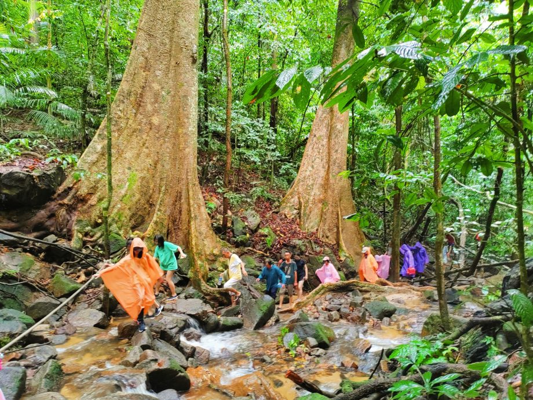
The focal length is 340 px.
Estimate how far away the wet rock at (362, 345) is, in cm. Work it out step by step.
Endpoints: (353, 345), (371, 345)
Physical size ≈ 33.4 cm
Size in pixels = 371 − 353 = 18 px
Distance = focal length × physical size / size in pixels = 340 × 33.4 / 18 = 630.9 cm
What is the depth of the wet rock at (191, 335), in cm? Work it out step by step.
Endpoints: (182, 334), (201, 334)
Physical size ≈ 34.7 cm
Size in pixels = 201 − 182 = 19 px
Distance = focal length × physical size / size in pixels = 340 × 34.7 / 19 = 620.9 cm
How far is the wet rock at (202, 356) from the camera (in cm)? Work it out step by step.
Endpoints: (201, 347), (201, 364)
Physical size ≈ 28.5 cm
Size in pixels = 364 − 347 = 17 px
Distance = focal length × physical size / size in pixels = 340 × 28.5 / 17 = 570.0 cm
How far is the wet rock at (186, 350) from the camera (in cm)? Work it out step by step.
Endpoints: (177, 347), (194, 355)
Physical size ≈ 29.8 cm
Size in pixels = √((194 − 177)² + (355 − 347)²) = 19 px
Distance = focal length × physical size / size in pixels = 340 × 29.8 / 19 = 533.3 cm
